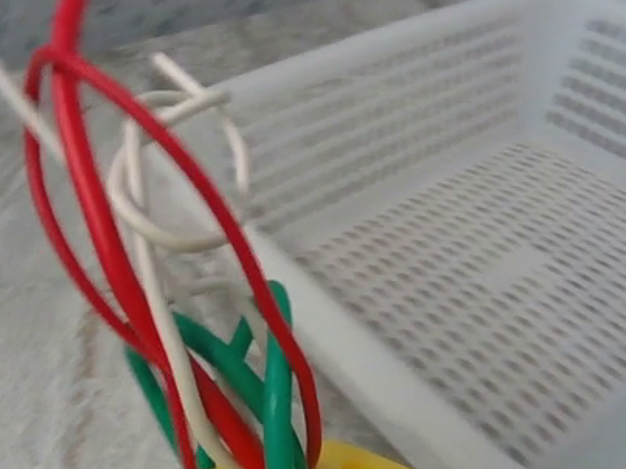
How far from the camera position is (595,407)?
0.293 meters

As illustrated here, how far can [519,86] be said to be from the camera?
466 millimetres

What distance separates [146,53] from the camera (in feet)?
1.914

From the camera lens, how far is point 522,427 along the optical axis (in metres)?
0.284

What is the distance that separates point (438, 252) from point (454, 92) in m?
0.126

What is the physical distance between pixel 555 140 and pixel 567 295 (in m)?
0.163

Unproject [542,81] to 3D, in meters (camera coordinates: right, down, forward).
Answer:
(0.173, -0.115, 0.464)

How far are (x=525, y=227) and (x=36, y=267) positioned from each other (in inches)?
12.09

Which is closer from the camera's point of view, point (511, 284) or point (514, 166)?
point (511, 284)

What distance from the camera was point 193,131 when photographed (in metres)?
0.318

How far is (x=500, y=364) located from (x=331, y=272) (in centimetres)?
10.7

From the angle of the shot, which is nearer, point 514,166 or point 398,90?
point 398,90

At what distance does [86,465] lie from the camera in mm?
270

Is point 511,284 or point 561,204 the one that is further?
point 561,204

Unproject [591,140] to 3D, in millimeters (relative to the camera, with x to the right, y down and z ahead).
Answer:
(204, -69, 451)

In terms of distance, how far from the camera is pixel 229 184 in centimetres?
34.1

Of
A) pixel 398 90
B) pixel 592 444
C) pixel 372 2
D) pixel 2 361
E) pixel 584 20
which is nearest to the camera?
pixel 592 444

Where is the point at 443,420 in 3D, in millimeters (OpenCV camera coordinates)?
(38, 54, 175)

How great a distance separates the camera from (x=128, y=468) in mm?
270

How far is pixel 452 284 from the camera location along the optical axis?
35.2 centimetres

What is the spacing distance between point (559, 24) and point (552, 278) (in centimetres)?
20.2

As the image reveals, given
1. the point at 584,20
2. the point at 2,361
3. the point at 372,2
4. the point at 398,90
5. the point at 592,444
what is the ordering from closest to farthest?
1. the point at 592,444
2. the point at 2,361
3. the point at 398,90
4. the point at 584,20
5. the point at 372,2
